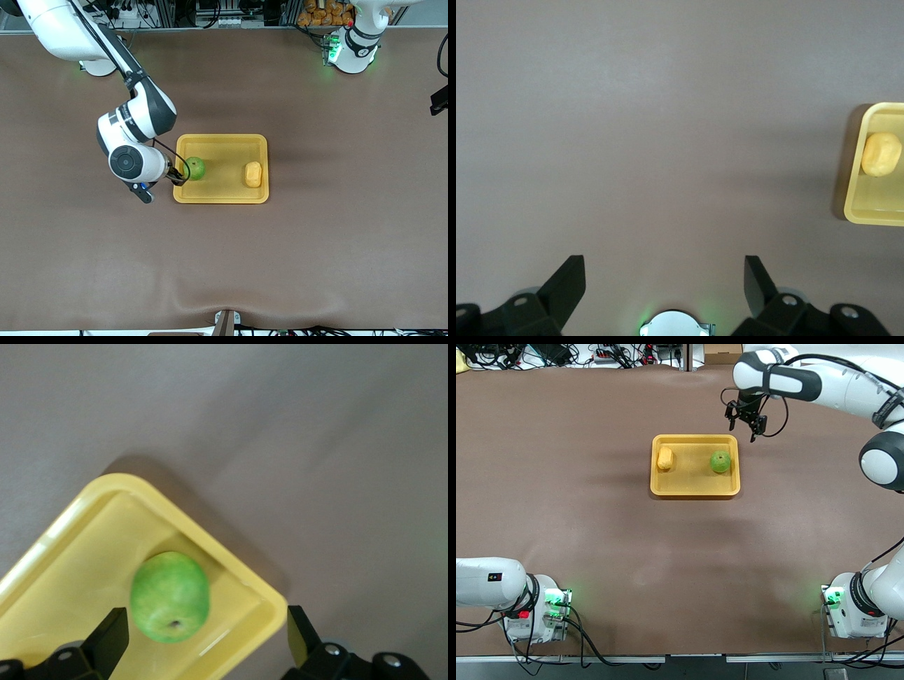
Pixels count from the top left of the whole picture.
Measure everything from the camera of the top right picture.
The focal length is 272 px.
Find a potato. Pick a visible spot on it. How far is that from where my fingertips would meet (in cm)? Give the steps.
Where the fingertips would meet: pixel (665, 273), depth ≈ 16.4 cm
Potato: pixel (880, 153), depth ≈ 54.1 cm
Ahead = object depth − fingertip depth = 54.1 − 16.4 = 37.7 cm
Right of the fingertips ≈ 41.0 cm
Down from the fingertips ≈ -9.7 cm
Straight-line distance = √(ahead² + right² + down²) = √(37.7² + 41.0² + (-9.7)²) = 56.5 cm
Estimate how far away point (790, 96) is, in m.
0.561
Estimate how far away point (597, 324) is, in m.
0.752
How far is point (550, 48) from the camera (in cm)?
57.2
